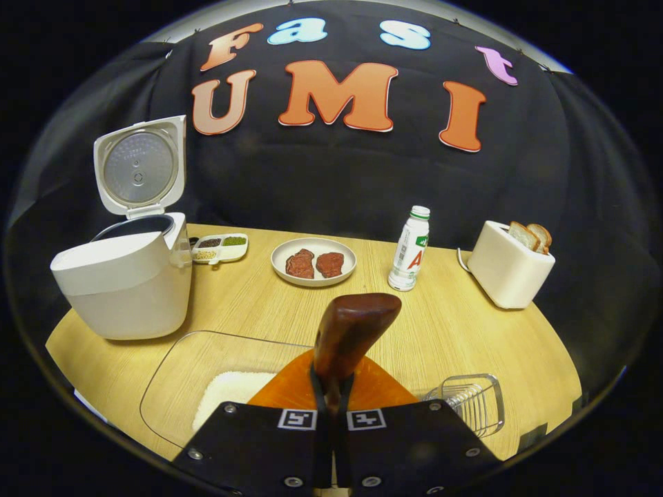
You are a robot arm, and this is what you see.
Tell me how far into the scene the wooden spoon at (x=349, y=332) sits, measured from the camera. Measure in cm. 7.7 centimetres
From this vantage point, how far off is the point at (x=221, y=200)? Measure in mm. 773 millimetres
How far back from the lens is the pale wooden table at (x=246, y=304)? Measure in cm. 38.2 centimetres
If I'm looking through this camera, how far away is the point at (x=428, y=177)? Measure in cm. 63.7 centimetres
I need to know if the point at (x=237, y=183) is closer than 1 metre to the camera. yep
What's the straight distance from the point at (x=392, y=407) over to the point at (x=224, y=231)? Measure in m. 0.768 metres
